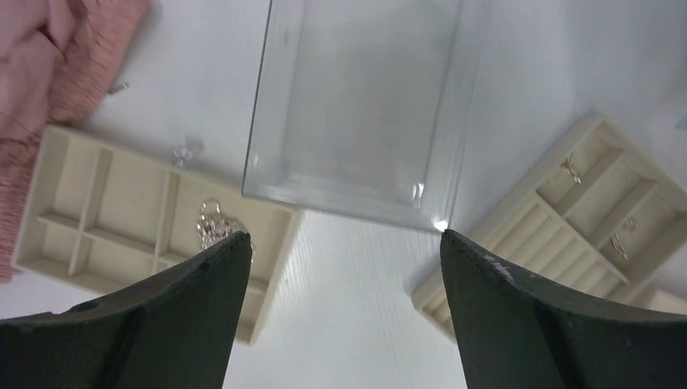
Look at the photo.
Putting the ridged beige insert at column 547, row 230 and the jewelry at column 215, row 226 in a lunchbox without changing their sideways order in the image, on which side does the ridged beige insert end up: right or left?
right
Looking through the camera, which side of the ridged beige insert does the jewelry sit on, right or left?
left
